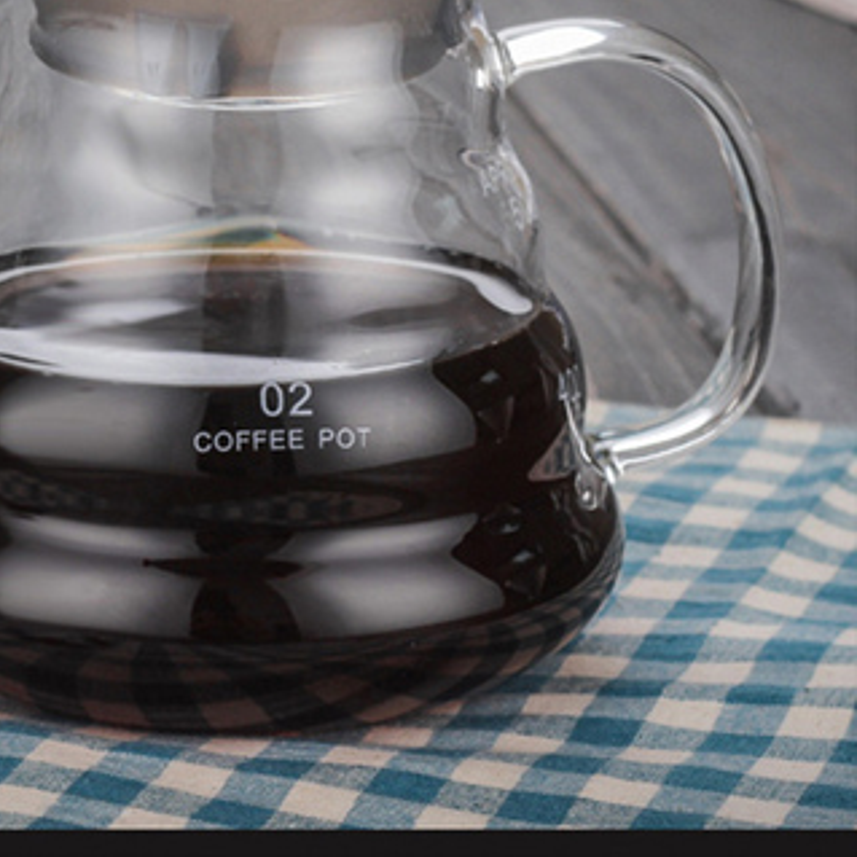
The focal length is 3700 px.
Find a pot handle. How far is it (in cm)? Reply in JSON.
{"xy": [748, 213], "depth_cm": 53.1}
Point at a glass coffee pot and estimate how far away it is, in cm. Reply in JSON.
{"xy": [248, 302], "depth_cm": 51.1}
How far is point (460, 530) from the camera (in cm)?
49.9
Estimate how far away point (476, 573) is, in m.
0.50
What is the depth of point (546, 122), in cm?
80.2
